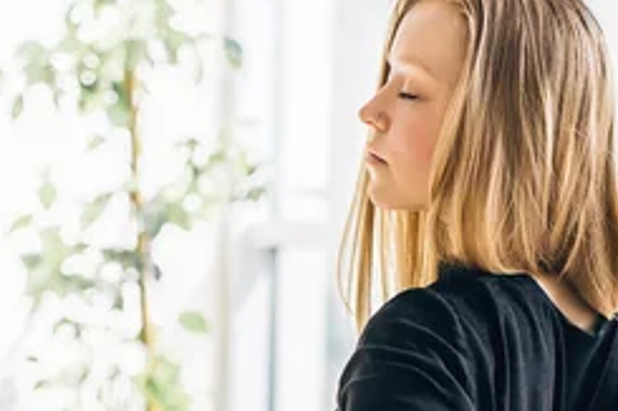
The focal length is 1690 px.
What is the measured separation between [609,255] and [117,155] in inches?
64.6

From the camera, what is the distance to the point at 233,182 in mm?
2865

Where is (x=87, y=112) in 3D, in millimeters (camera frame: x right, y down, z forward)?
(-343, -144, 2619)

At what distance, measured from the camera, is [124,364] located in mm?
2964

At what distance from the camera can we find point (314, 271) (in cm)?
313

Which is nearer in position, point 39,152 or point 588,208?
point 588,208

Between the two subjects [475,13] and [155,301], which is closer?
[475,13]

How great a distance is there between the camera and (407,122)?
1.46 metres

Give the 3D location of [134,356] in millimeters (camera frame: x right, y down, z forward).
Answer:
(-308, 267, 2971)

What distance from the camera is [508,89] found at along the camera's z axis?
143 centimetres

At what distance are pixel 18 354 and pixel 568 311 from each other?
159 cm

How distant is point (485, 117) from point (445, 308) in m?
0.19

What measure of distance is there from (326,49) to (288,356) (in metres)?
0.58

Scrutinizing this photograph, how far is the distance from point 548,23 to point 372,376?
0.37 meters

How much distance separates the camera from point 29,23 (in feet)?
9.42

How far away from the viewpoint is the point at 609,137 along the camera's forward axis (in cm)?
149

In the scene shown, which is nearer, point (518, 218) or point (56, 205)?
point (518, 218)

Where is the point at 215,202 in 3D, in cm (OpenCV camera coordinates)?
(-15, 0, 267)

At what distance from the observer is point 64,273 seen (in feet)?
8.75

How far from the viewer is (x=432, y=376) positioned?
49.9 inches

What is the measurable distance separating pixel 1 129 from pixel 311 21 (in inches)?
25.5
